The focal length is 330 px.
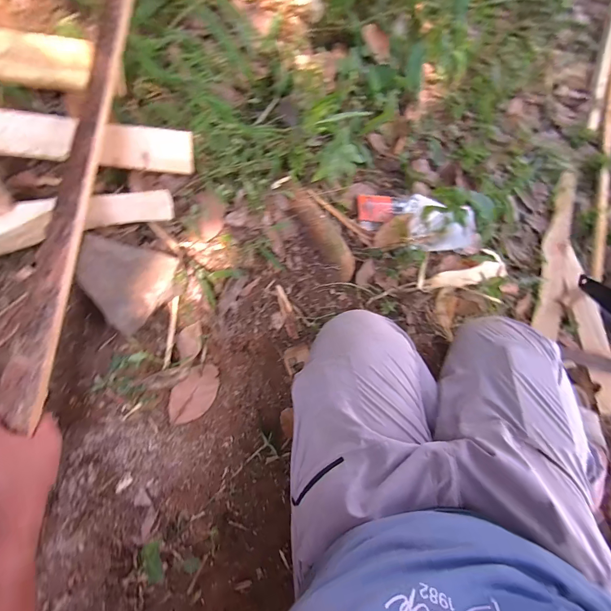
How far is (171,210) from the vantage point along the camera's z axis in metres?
0.484

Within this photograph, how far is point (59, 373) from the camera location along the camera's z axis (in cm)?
46.1

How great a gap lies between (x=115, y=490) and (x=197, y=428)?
134 mm

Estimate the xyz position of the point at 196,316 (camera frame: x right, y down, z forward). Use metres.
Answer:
(-0.179, 0.018, 0.530)

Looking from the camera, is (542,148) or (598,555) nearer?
(598,555)

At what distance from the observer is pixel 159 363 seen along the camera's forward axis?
0.498 m

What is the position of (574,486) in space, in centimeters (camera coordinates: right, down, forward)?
(36.2, 24.6, 45.1)

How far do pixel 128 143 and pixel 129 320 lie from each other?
0.876 ft

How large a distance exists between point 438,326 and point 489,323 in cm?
15.8

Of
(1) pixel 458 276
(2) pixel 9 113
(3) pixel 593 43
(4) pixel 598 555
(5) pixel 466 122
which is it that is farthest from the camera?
(3) pixel 593 43

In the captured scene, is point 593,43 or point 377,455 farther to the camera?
point 593,43

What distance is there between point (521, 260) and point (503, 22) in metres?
0.881

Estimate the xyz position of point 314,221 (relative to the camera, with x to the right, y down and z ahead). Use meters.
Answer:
(0.016, -0.154, 0.614)

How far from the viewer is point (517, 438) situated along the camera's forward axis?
1.538 ft

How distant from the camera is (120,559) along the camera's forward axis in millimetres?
430

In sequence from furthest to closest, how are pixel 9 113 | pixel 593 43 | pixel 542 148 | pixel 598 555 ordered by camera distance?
pixel 593 43 > pixel 542 148 > pixel 9 113 > pixel 598 555

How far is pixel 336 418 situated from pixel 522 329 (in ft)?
1.257

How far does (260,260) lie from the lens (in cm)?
61.5

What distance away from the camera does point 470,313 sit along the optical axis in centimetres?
76.9

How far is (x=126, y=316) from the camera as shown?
43.1cm

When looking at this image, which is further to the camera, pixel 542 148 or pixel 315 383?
pixel 542 148

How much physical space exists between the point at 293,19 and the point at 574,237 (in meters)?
1.029

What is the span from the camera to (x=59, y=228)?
41.5cm
